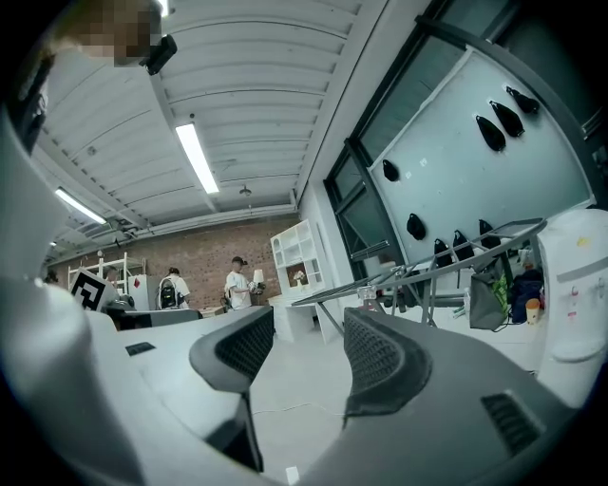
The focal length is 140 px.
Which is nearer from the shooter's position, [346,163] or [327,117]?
[327,117]

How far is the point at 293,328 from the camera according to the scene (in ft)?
6.764

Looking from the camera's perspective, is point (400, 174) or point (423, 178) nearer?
point (423, 178)

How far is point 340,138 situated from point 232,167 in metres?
1.730

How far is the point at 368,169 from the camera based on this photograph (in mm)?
1586

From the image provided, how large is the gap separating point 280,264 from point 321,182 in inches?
68.90

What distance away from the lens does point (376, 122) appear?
53.04 inches

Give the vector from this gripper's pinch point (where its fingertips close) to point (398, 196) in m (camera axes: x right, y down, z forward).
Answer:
(0.975, -0.486, 1.196)

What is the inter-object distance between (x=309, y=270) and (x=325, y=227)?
0.767 meters

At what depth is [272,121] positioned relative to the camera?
1.546 meters

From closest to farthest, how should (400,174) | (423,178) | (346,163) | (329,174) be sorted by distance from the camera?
(423,178) → (400,174) → (346,163) → (329,174)

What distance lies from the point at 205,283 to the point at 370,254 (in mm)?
3127

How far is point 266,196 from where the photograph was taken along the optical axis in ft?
10.323

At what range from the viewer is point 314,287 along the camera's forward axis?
7.546ft

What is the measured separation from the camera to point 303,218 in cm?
334.9

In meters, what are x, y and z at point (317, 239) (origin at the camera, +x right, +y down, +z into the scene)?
(0.226, 0.029, 2.449)

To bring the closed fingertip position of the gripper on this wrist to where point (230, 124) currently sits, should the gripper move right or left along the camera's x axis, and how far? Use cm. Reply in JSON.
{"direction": "left", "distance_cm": 91.2}

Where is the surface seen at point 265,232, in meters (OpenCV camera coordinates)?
(-0.891, -0.135, 3.223)

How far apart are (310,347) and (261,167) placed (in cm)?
289.8

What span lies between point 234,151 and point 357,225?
220.6 cm

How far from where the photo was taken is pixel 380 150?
1.441m

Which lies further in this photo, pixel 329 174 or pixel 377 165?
pixel 329 174

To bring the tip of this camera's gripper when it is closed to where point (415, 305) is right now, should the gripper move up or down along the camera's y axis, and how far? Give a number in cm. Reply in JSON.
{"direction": "down", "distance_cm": 62.9}

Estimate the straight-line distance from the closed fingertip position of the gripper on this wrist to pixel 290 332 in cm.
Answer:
240.2

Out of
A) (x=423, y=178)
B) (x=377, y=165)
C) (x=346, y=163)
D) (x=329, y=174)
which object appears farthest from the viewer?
(x=329, y=174)

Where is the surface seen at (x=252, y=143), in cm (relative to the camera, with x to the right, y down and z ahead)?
(-75.0, -135.3, 178.7)

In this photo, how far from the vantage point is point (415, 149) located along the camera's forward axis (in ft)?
3.214
